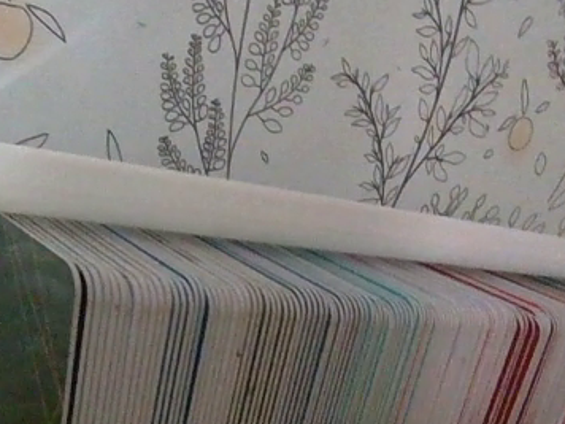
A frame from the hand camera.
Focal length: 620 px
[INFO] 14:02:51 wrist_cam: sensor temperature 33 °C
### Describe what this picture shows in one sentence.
A tightly packed row of thin, round-cornered cards, mostly white with some coloured edges, sits beside a white strip on a pale surface printed with leafy plants.

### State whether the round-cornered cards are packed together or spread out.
Packed together

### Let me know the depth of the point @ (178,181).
0.080 m

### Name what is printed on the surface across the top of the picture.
Leafy plant sprigs

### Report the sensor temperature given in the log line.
33 °C

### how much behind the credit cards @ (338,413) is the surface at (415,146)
0.069 m

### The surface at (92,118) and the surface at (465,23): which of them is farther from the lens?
the surface at (465,23)

